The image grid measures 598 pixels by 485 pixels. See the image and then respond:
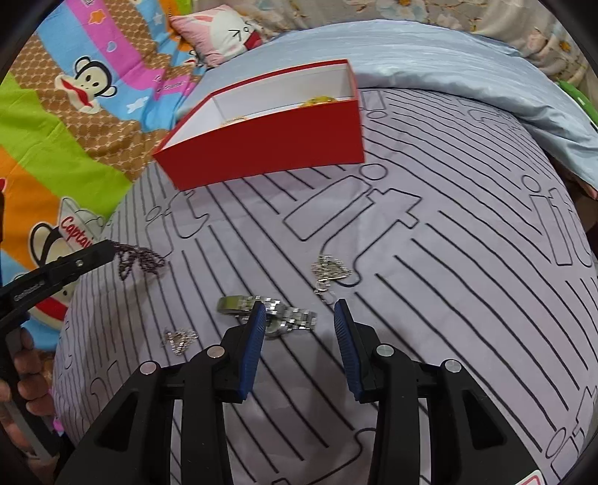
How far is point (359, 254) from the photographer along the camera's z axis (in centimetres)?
15.6

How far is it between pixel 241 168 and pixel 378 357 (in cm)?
21.3

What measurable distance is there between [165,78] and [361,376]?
2.761ft

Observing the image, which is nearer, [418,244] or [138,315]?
[418,244]

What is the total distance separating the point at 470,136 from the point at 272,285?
0.267m

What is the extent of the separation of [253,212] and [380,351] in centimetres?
16.2

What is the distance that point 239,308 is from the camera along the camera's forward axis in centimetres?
14.2

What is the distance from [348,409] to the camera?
0.352 ft

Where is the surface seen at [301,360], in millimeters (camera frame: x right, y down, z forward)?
(1, 67, 130)

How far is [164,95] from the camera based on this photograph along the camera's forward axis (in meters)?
0.431

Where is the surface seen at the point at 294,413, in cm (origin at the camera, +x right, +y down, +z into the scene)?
(-0.3, 9.6, 11.3)

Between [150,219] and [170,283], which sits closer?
[170,283]

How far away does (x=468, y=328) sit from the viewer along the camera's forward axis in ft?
0.354

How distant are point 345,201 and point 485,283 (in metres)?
0.124

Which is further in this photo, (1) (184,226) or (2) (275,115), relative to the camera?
(1) (184,226)

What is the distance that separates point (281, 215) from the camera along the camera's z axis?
191 mm

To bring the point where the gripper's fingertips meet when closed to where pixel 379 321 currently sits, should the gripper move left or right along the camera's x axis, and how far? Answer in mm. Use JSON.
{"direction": "right", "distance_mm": 46}

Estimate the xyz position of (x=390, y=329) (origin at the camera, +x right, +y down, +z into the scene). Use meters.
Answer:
(0.053, 0.047, 0.125)

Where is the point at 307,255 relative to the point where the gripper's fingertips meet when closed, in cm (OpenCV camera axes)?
(0.4, -3.3, 3.7)

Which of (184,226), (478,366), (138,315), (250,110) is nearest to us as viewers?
(478,366)

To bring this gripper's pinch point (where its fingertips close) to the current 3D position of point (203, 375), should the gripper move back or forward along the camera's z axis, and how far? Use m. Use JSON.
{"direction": "back", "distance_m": 0.065}

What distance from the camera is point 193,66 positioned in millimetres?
515

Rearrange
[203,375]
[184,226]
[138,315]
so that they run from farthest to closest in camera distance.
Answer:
[184,226]
[138,315]
[203,375]

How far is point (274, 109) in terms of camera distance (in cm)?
31.9

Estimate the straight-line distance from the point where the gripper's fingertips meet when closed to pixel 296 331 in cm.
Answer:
1.9

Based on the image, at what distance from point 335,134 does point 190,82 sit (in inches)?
23.87

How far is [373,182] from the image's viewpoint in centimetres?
18.4
